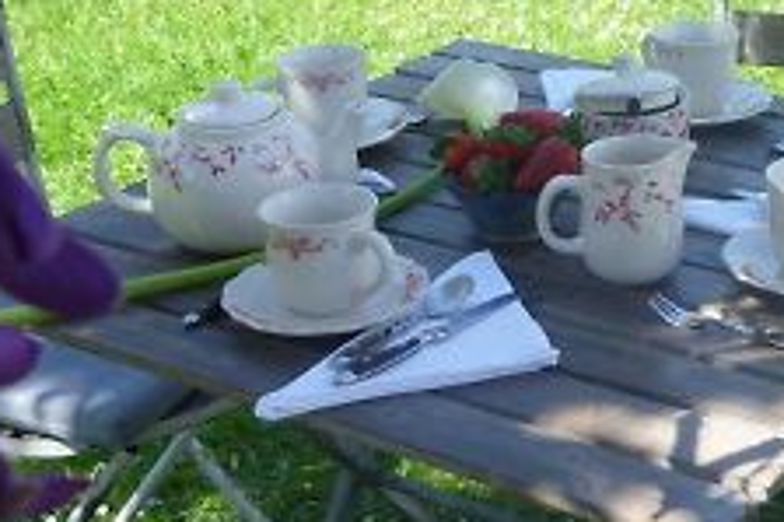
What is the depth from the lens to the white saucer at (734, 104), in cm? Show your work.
Edge pixels: (691, 129), (763, 87)
True size parallel to the image plane ~ 12.9 cm
Size in the image = sqrt((763 - 691)**2 + (129 - 87)**2) = 83 px
Focal length ~ 1660 px
Distance from the camera = focal length * true size / size in the image = 1660 * 12.9 / 83 = 258.0 cm
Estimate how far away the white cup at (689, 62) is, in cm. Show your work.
Edge pixels: (691, 18), (691, 120)
True size parallel to the image plane ~ 15.6 cm
Size in the image = 120 - 18 = 102 px
Distance from the camera = focal length * true size / size in the image = 1660 * 15.6 / 102 = 253.9 cm
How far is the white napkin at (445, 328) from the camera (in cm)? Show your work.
Edge pixels: (253, 411), (560, 352)
True size parallel to the image plane ~ 33.7 cm
Size in the image = sqrt((560 - 253)**2 + (411 - 352)**2) = 313 px
Distance from the camera = focal length * true size / size in the image = 1660 * 33.7 / 313 = 178.7 cm
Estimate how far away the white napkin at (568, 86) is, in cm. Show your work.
Edge pixels: (538, 77), (611, 72)
True size parallel to the image plane ~ 11.8 cm
Size in the image = sqrt((611 - 538)**2 + (77 - 72)**2) = 73 px
Distance from the camera = focal length * true size / size in the image = 1660 * 11.8 / 73 = 268.3 cm
